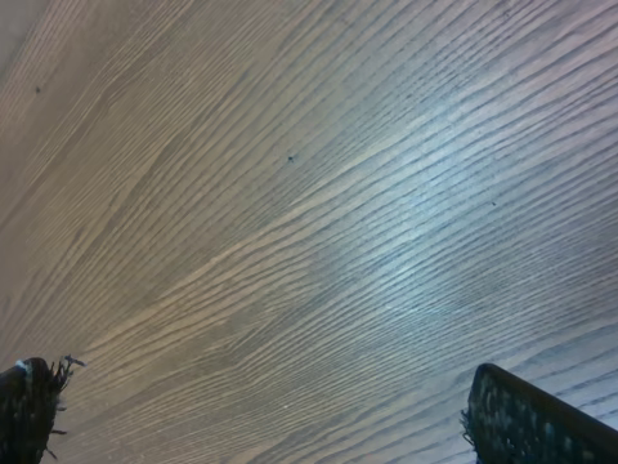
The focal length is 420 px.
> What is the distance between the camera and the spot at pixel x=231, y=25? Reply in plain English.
Depth: 13.9 in.
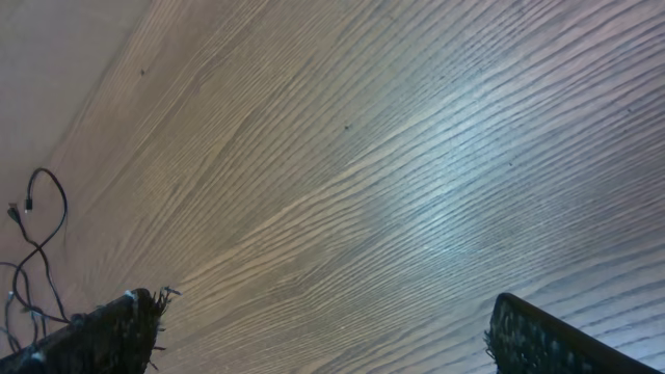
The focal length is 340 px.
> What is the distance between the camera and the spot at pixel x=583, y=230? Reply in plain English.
Depth: 9.6 in.
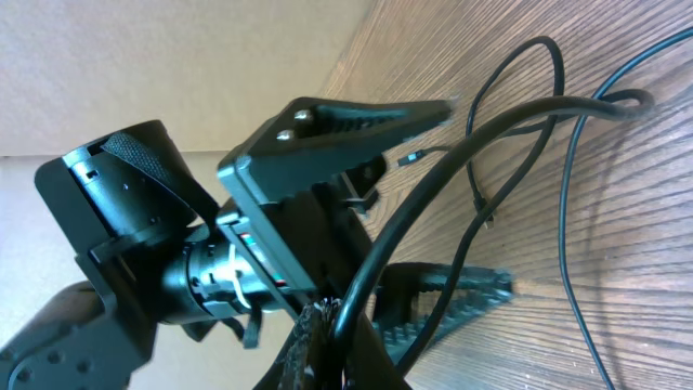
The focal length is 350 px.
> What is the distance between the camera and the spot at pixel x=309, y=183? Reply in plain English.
Depth: 5.3 in.
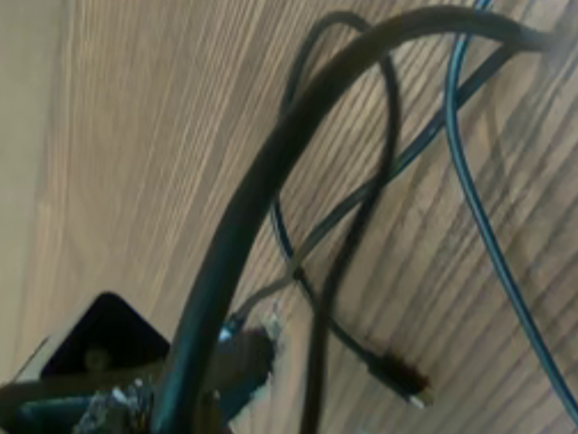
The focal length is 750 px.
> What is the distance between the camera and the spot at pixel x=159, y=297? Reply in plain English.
Depth: 19.5 in.
